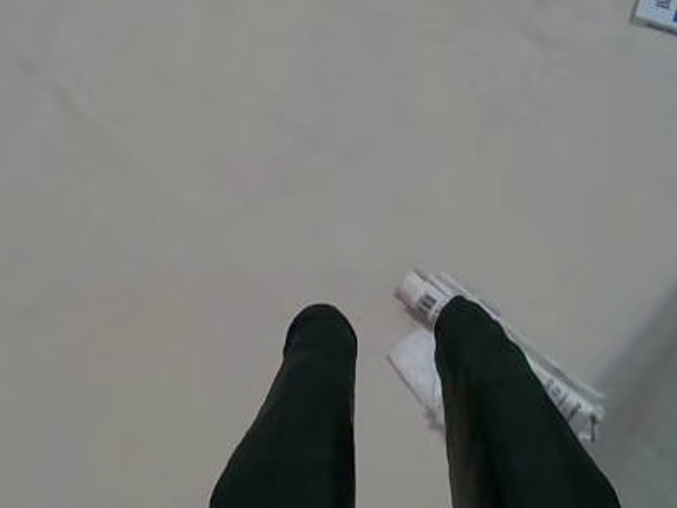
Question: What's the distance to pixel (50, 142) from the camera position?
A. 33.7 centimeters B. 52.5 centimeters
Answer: B

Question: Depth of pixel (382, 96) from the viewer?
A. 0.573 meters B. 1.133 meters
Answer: A

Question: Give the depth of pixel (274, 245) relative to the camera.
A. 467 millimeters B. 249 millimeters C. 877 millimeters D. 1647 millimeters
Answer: A

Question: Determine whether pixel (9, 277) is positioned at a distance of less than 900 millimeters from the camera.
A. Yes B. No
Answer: A

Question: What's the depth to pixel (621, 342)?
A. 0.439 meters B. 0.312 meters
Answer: A

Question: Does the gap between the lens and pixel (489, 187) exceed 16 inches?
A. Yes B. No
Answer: A

